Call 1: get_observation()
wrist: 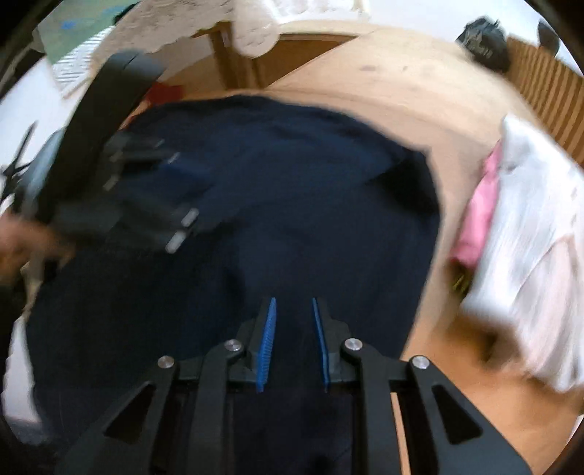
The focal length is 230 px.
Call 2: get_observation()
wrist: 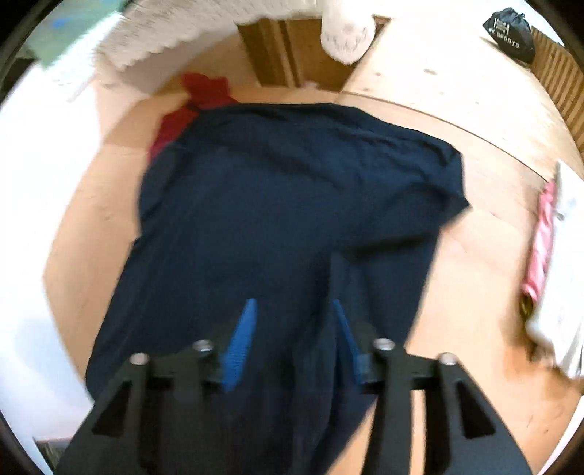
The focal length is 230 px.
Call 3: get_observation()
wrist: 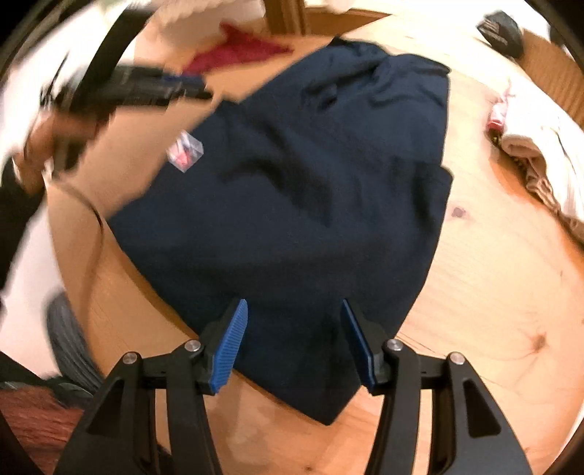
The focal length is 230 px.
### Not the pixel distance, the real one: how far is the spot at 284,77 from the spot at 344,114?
approx 94 millimeters

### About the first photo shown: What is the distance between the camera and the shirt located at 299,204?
About 145 millimeters.

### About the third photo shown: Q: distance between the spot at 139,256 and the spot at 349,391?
Close to 158 millimeters.

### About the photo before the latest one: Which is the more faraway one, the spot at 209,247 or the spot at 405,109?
I'd go with the spot at 405,109.

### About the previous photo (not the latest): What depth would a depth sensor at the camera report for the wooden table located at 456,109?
279 millimeters from the camera.

